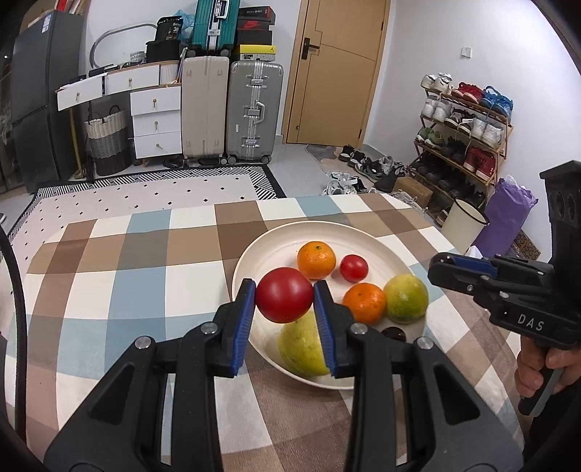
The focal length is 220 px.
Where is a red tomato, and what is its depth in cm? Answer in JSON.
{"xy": [285, 294], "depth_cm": 11.0}
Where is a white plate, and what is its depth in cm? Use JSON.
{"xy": [275, 249], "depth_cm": 24.8}
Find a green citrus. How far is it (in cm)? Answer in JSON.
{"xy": [406, 292], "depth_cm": 17.6}
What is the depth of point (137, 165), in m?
1.35
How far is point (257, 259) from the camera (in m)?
0.23
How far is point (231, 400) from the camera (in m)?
0.13
